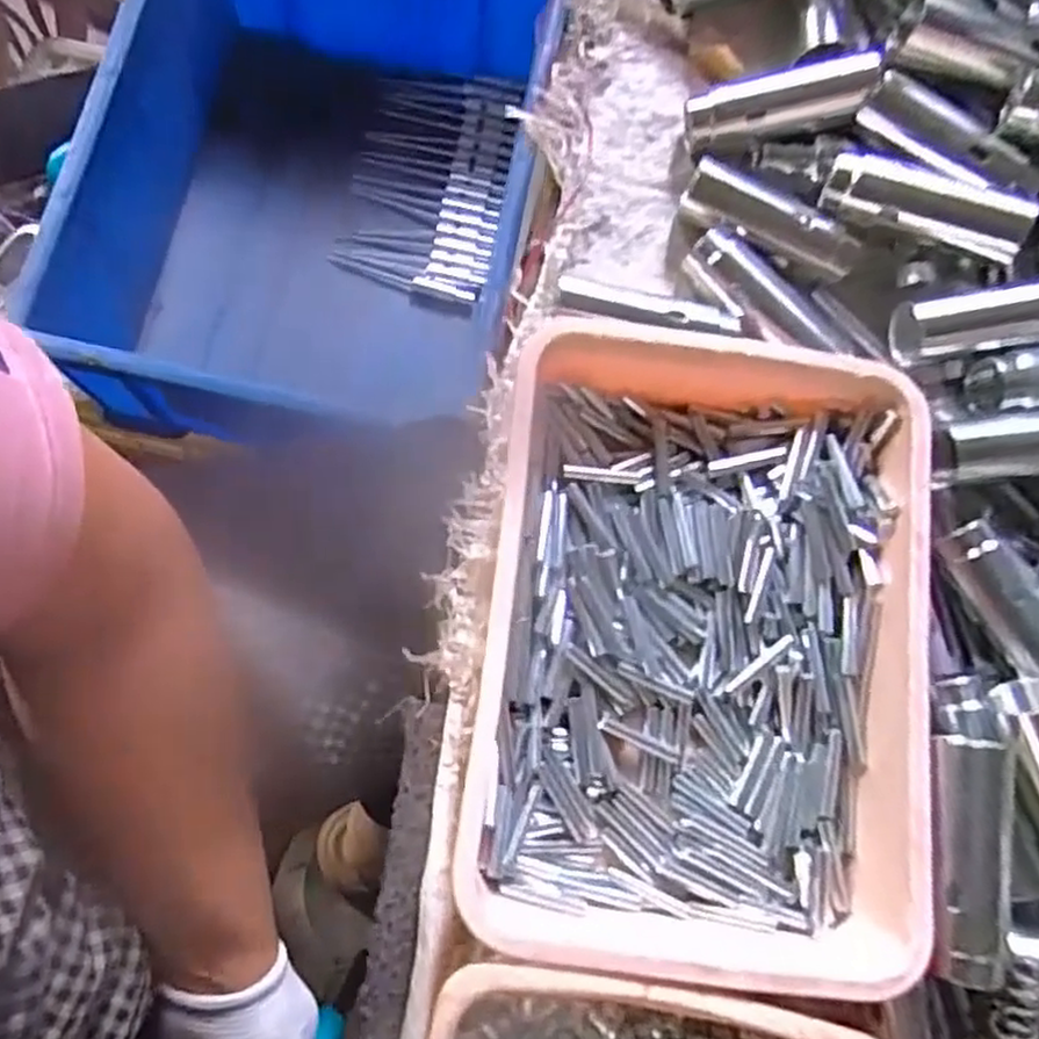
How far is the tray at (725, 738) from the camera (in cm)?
26.5
